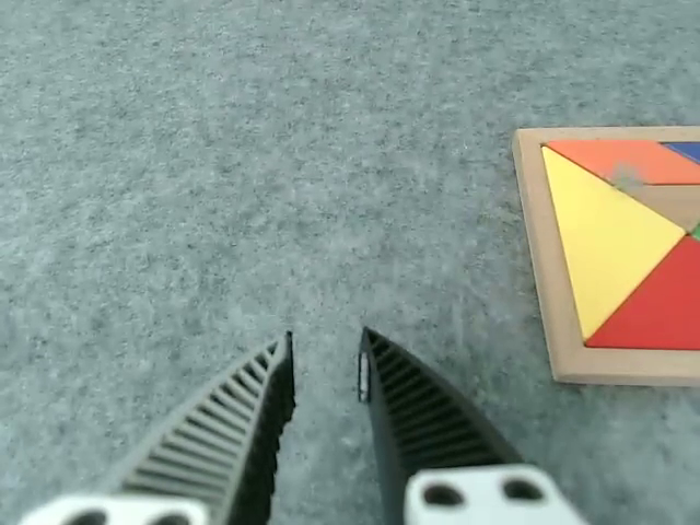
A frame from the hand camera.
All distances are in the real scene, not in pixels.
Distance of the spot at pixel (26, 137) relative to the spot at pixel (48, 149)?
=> ~0.018 meters
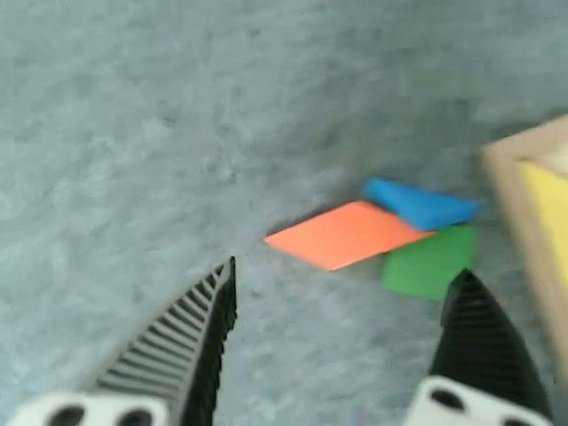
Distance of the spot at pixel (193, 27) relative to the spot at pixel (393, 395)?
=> ~0.204 meters
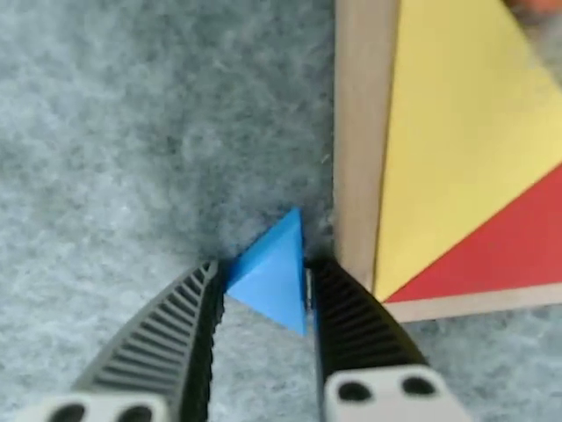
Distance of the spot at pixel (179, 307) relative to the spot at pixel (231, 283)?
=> ~0.016 meters
